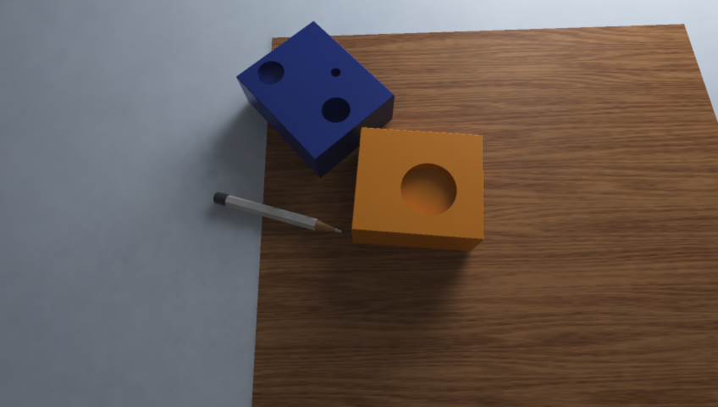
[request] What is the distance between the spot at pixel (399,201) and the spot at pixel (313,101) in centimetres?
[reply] about 11.2 centimetres
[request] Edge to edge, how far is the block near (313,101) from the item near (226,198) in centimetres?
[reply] about 3.7 centimetres
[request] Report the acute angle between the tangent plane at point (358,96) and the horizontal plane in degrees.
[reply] about 0°
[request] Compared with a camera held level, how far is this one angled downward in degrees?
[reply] about 71°
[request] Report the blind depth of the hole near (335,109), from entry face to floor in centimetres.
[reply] about 1.9 centimetres
